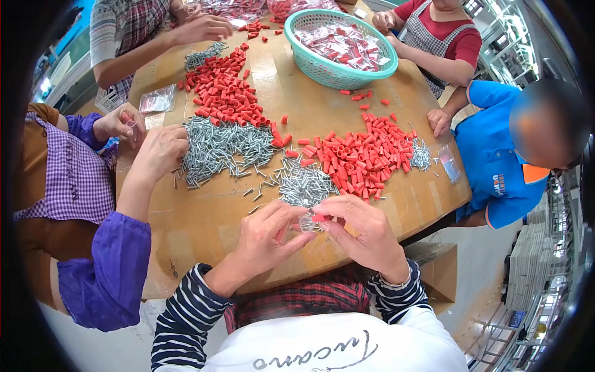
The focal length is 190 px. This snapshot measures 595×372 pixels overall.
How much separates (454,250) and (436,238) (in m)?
0.763

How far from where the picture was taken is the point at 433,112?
0.447 m

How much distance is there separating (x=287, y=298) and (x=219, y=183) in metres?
0.244

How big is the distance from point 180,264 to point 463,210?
2.853 ft

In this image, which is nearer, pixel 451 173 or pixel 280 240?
pixel 280 240

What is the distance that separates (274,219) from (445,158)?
0.510m

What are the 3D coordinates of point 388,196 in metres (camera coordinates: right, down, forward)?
(0.178, 0.027, 0.384)

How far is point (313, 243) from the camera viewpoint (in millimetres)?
327

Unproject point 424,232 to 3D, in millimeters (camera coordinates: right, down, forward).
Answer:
(475, 196, 642)

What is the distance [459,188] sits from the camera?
44.1cm

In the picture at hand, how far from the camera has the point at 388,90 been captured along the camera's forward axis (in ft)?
1.505

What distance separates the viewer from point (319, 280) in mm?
348

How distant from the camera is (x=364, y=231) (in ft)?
0.661

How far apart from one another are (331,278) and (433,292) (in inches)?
39.57

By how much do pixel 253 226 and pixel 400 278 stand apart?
0.744 feet

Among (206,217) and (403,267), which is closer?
(403,267)

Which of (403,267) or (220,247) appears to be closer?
(403,267)

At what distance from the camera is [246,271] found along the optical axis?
232mm

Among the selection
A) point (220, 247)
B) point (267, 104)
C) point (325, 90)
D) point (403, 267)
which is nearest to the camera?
point (403, 267)

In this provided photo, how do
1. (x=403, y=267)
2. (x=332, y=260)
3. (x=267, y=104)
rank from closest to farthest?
(x=403, y=267) < (x=332, y=260) < (x=267, y=104)

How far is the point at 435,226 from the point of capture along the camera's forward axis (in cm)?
64.9

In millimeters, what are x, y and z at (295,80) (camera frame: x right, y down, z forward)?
(-24, -241, 397)

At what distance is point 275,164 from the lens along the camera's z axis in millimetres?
345
